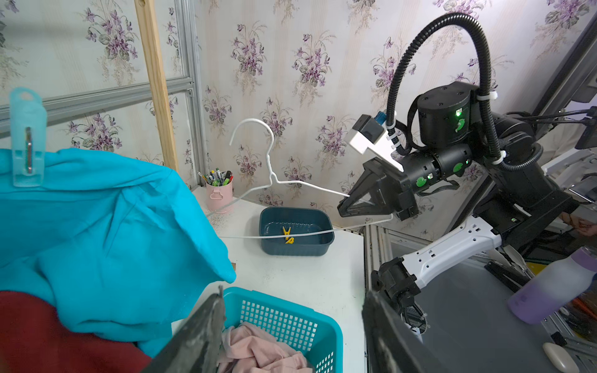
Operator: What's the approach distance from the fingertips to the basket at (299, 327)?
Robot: 20.5 cm
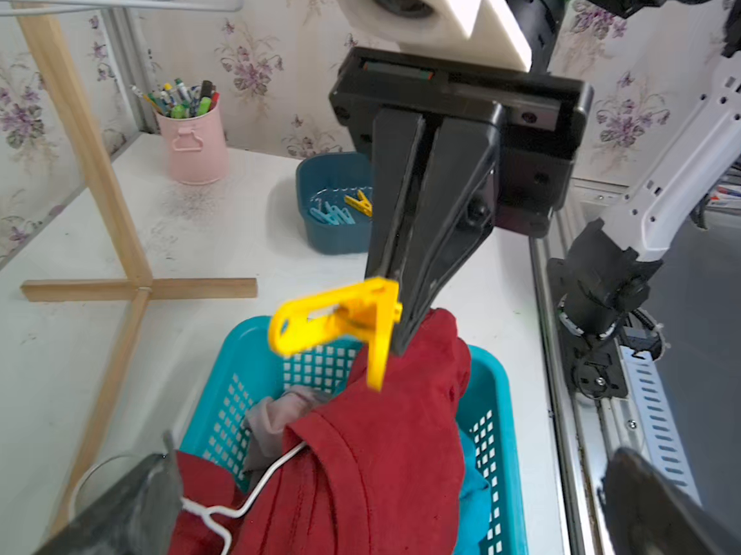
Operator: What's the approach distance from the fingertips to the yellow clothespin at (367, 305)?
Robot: 4.5 cm
